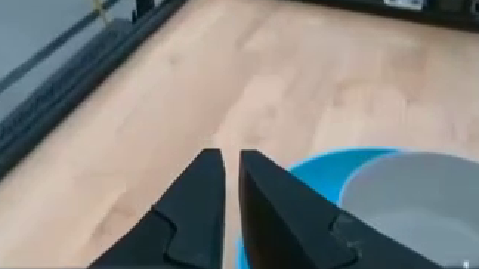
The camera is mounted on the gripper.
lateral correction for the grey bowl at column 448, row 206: right
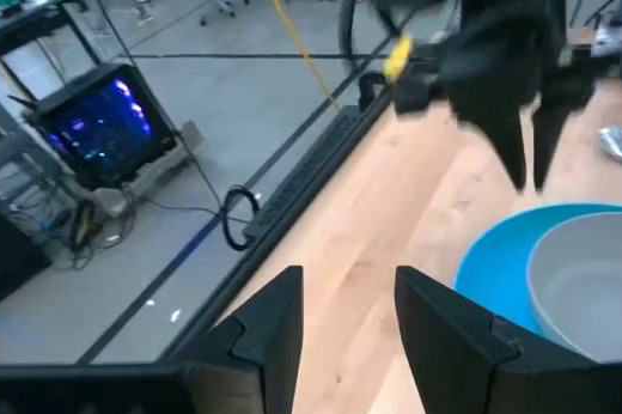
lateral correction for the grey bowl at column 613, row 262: right
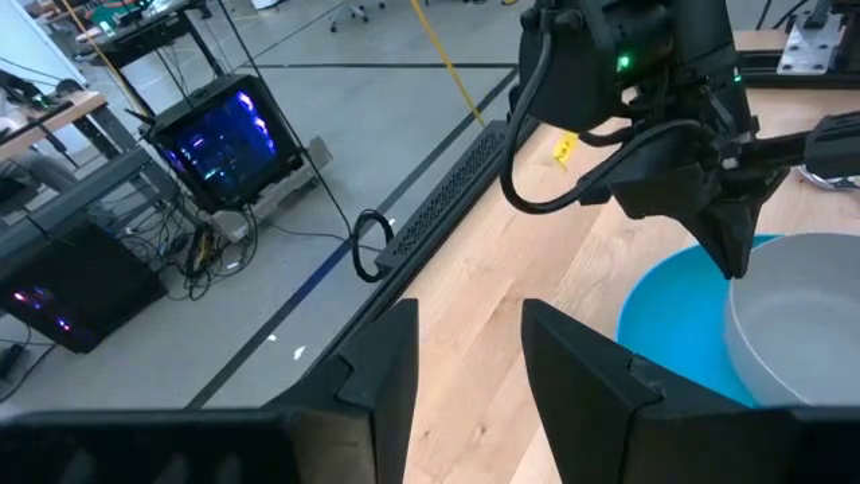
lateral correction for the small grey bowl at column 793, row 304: right
